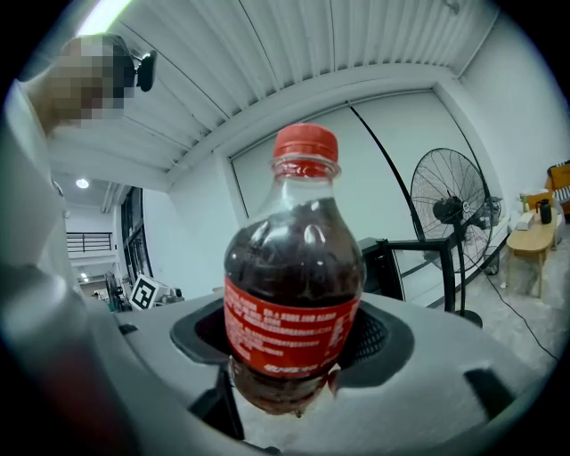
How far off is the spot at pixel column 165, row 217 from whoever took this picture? Close to 186cm.
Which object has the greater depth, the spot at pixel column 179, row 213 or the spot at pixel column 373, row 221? The spot at pixel column 179, row 213 is the more distant one.
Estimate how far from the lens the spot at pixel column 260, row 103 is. It's about 129cm away.
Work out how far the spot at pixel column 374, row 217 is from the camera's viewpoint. About 123cm.
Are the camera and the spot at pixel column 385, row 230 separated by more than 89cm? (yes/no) Yes.
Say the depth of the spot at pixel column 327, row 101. It's about 125cm away.
